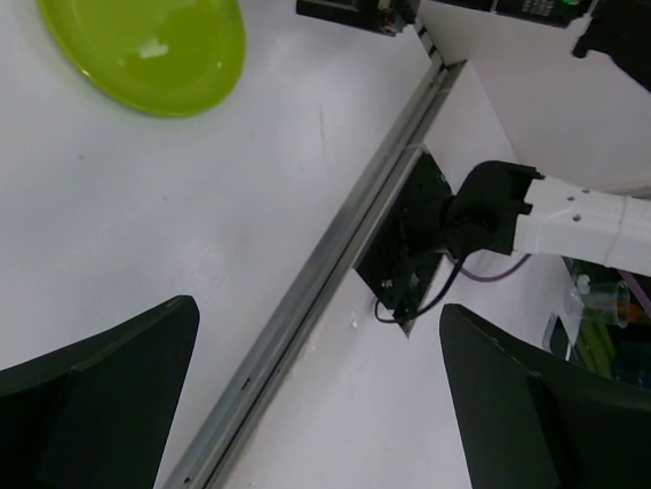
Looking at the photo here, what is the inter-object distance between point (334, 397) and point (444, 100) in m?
0.409

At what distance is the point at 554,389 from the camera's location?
0.238 feet

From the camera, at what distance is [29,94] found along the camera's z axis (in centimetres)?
28.7

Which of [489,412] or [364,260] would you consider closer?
[489,412]

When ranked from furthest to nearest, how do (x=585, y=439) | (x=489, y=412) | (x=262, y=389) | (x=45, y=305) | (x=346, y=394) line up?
(x=346, y=394) > (x=262, y=389) > (x=45, y=305) > (x=489, y=412) > (x=585, y=439)

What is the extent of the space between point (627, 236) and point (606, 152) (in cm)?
36.1

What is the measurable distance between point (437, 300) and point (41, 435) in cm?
44.5

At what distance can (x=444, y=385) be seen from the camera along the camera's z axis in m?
0.572

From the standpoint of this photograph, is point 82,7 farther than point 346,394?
No

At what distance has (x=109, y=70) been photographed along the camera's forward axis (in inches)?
12.31

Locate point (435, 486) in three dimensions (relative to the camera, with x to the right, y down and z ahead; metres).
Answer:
(0.138, 0.304, 0.551)

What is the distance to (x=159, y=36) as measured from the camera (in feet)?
1.117

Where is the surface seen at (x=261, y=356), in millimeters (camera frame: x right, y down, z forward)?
(-56, 98, 391)

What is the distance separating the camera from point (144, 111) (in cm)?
33.2

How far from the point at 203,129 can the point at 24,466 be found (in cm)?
32.7

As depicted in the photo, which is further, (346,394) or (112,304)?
(346,394)

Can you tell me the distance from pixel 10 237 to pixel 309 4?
279 mm

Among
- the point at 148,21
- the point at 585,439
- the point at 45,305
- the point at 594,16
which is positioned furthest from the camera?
the point at 148,21

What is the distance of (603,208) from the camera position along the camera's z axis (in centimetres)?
37.5

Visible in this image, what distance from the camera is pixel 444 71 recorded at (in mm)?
643

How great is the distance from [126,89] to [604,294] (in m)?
0.934

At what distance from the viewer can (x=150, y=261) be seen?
331 millimetres

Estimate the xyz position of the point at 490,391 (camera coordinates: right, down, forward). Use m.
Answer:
(0.037, 0.033, 0.098)
